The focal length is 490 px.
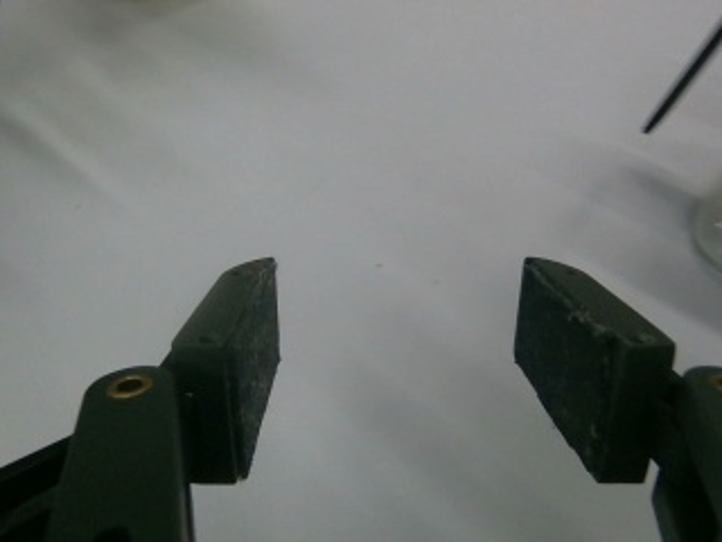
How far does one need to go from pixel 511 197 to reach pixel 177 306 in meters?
0.14

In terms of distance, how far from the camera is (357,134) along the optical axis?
0.23 meters

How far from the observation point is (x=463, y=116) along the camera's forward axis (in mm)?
230

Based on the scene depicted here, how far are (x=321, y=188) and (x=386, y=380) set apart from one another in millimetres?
91

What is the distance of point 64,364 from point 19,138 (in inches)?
5.60

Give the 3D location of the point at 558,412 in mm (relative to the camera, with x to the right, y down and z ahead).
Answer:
(34, 25, 85)

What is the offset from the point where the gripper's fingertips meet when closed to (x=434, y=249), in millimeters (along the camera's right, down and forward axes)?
(20, -15, 79)

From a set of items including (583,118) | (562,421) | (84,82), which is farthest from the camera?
(84,82)

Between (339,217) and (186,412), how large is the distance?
0.14 meters

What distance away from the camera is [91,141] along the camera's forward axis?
0.803ft

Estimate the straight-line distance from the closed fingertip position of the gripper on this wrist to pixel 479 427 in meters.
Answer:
0.07

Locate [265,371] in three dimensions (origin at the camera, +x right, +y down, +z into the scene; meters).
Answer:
(-0.017, 0.018, 0.089)

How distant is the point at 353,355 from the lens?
0.560 feet

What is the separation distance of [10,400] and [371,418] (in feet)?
0.43

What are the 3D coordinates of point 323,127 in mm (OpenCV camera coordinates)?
(-18, -69, 235)

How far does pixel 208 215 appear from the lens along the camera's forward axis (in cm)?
21.1

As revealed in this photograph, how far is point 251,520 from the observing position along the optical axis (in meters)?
0.14

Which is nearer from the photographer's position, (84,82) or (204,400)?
(204,400)

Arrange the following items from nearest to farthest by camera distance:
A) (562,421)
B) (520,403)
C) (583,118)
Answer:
1. (562,421)
2. (520,403)
3. (583,118)

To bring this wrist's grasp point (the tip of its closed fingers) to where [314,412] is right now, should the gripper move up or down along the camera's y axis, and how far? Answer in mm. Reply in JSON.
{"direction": "down", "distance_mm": 40}

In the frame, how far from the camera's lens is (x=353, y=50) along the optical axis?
0.872ft

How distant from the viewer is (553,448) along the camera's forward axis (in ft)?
0.48

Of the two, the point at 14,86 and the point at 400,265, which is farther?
the point at 14,86

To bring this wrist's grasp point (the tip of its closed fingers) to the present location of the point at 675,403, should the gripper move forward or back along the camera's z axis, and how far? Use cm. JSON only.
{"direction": "back", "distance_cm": 4.5}

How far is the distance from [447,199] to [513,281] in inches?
1.78

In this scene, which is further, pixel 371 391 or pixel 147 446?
pixel 371 391

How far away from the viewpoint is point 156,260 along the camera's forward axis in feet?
0.66
